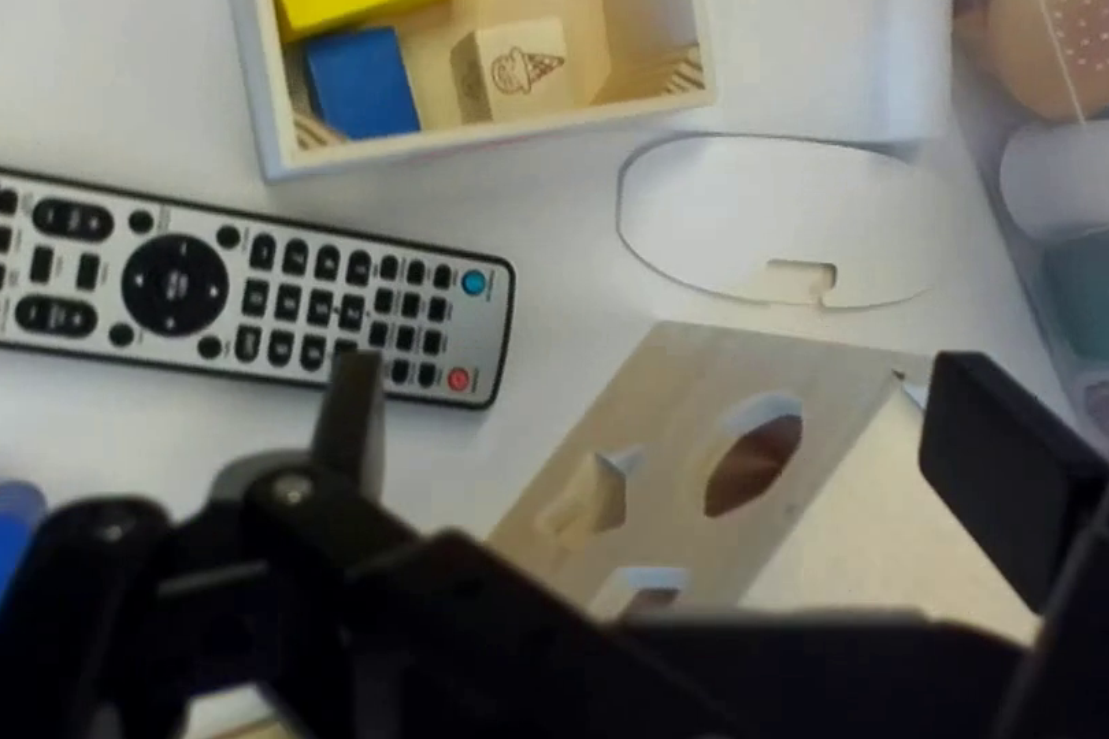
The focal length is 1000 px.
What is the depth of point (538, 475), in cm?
35.1
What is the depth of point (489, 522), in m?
0.35
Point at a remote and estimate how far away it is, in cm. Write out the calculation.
Pixel: (152, 260)
Edges: (133, 363), (161, 197)
Size in the image = √((161 - 133)² + (363 - 197)²) = 168 px
Physical size ≈ 4.9 cm
Depth = focal length × physical size / size in the image = 1000 × 4.9 / 168 = 29.2 cm
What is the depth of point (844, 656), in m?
0.09
